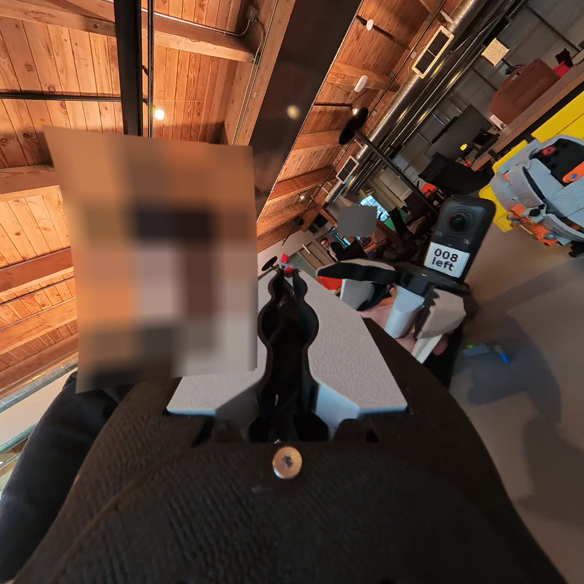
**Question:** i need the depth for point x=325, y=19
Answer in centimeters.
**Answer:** I'd estimate 230.0 centimeters.

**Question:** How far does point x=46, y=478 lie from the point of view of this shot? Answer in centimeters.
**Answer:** Estimated at 24.5 centimeters.

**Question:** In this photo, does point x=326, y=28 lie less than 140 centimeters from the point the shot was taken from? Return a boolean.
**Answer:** False

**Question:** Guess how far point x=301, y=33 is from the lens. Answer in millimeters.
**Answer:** It's about 2436 millimeters away.

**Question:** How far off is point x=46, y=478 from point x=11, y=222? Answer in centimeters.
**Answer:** It comes to 350.4 centimeters.

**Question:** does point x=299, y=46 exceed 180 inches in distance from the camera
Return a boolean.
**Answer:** False

